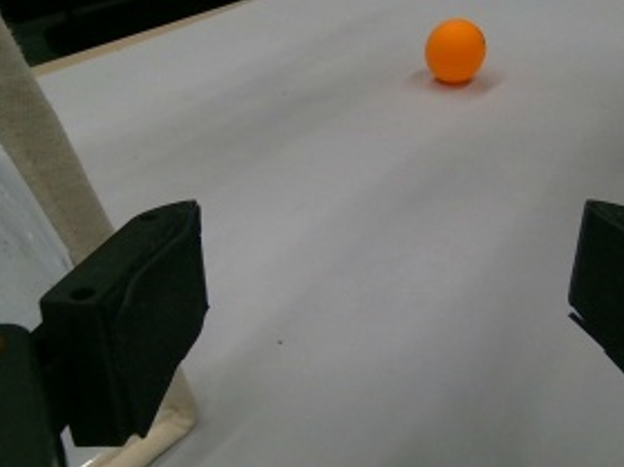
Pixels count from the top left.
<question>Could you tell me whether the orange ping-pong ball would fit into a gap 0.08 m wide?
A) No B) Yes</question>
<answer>B</answer>
